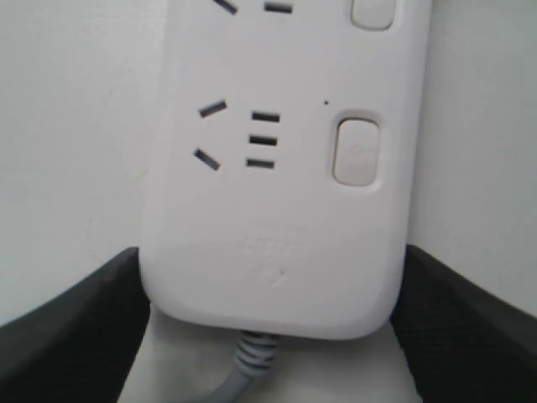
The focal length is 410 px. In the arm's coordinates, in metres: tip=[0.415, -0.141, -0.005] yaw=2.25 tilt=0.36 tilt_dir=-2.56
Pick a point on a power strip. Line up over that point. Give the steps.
Power strip: at (277, 218)
Spot straight below the gripper: (272, 292)
Offset right in the picture ≈ 0.000 m
Offset up in the picture ≈ 0.023 m
Picture right, in the arm's axes = (cos(yaw), sin(yaw)) = (cos(2.25), sin(2.25)) = (-0.628, 0.778)
Picture up, in the arm's axes = (-sin(yaw), cos(yaw)) = (-0.778, -0.628)
Move = offset right * picture right + offset up * picture up = 0.000 * (-0.628, 0.778) + 0.023 * (-0.778, -0.628) = (-0.018, -0.014) m
Goal = tip + move = (0.415, -0.141) + (-0.018, -0.014) = (0.397, -0.155) m
Length of the move = sqrt((-0.018)^2 + (-0.014)^2) = 0.023 m
Already lined up (within 0.02 m)? 0.023 >= 0.02, so no
